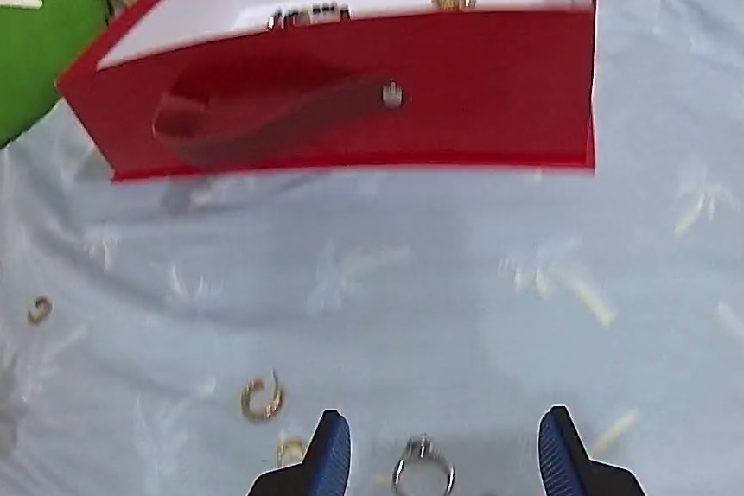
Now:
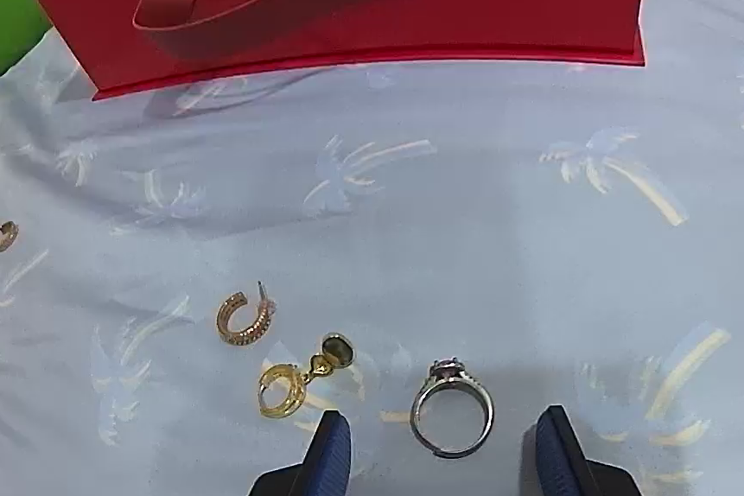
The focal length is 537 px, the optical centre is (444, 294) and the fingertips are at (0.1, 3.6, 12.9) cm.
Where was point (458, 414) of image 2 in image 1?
[428, 477]
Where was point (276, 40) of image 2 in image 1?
[278, 150]
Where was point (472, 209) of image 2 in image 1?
[441, 311]
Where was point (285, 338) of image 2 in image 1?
[296, 417]
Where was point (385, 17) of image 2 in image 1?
[372, 130]
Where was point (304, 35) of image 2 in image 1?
[302, 144]
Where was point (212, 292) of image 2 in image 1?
[235, 377]
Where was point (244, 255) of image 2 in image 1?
[260, 348]
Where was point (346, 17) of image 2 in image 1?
[338, 131]
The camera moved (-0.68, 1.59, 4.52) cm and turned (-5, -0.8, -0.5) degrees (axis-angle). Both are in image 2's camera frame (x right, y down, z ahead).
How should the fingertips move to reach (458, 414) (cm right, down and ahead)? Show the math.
Same point in image 1: (428, 477)
Lens distortion: small
Corrected for the turn = (428, 477) rotated by (5, 0.8, 0.5) degrees = (434, 426)
Shift in x = 434 - 458 = -24 px
Pixels from centre = 434 - 444 = -10 px
Depth = (focal length · move right - pixels from centre · move ahead) / shift = (537 · (-0.68) - (-10) · 4.52) / (-24) = (-365.16 - (-45.2)) / (-24) = -319.96 / (-24) = 13.3 cm
Right of the camera = (x - centre x) · depth / focal length = (458 - 444) · 13.3 / 537 = 0.3 cm
Down from the camera = (y - centre y) · depth / focal length = (414 - 294) · 13.3 / 537 = 3.0 cm
From the fingertips = (right, down, depth) - fingertips = (0.3, 3.0, 13.3) - (0.1, 3.6, 12.9) = (0.2, -0.6, 0.4) cm
Would closing now pinch that exact spot? maybe
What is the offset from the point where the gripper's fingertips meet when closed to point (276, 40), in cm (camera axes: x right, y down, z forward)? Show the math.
Same point in image 1: (278, 150)
Lens distortion: too large to triangulate
Depth ≈ 23.2 cm
Right of the camera ≈ -8.2 cm
Down from the camera ≈ -12.4 cm
From the fingertips = (right, down, depth) - fingertips = (-8.2, -12.4, 23.2) - (0.1, 3.6, 12.9) = (-8.3, -16.0, 10.3) cm
Would closing now pinch that exact spot? no
